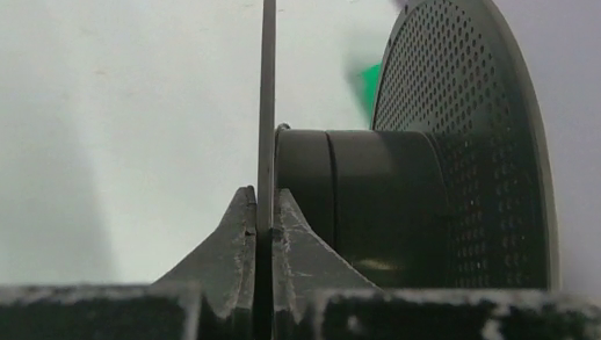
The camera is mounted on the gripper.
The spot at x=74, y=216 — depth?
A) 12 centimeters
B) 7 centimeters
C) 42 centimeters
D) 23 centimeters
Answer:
C) 42 centimeters
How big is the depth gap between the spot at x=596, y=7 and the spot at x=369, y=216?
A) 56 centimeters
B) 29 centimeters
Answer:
A) 56 centimeters
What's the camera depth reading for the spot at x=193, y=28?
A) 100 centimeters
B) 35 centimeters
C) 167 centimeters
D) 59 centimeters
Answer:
D) 59 centimeters
